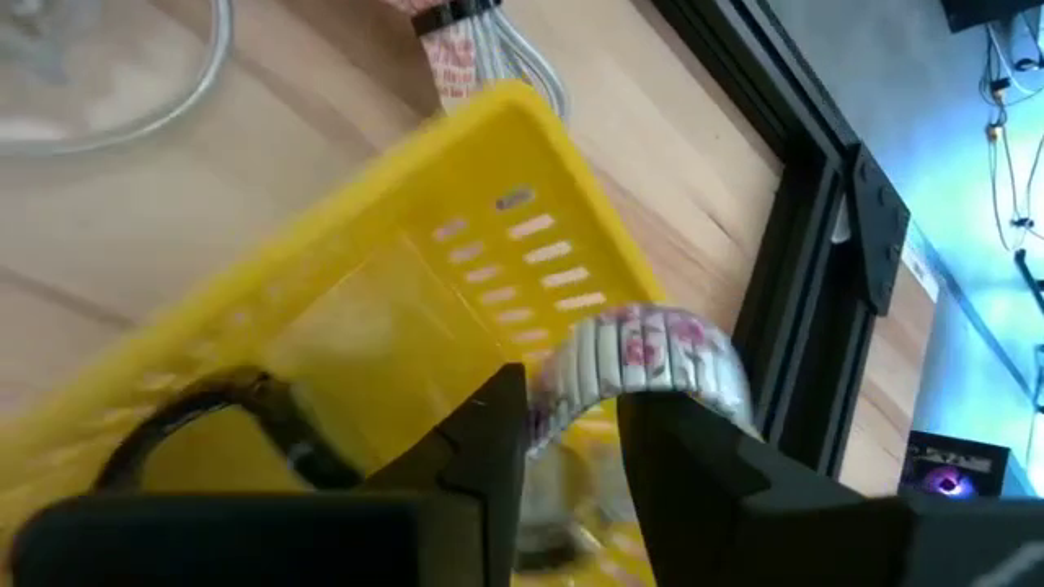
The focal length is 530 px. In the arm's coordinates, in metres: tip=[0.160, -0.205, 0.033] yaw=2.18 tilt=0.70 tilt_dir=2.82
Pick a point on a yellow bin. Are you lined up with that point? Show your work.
Yellow bin: at (429, 279)
Spot straight below the gripper: (458, 365)
Offset right in the image ≈ -0.009 m
Offset up in the image ≈ 0.023 m
Image right, in the arm's axes = (cos(yaw), sin(yaw)) = (cos(2.18), sin(2.18)) = (-0.572, 0.820)
Image up, in the arm's axes = (-sin(yaw), cos(yaw)) = (-0.820, -0.572)
Move = offset right · image right + offset up · image up = -0.009 · (-0.572, 0.820) + 0.023 · (-0.820, -0.572) = (-0.014, -0.021) m
Target = tip + move = (0.160, -0.205) + (-0.014, -0.021) = (0.146, -0.226) m
Length of the move = √((-0.014)² + (-0.021)²) = 0.025 m
Lined up (within 0.02 m)? 0.025 ≥ 0.02, so no
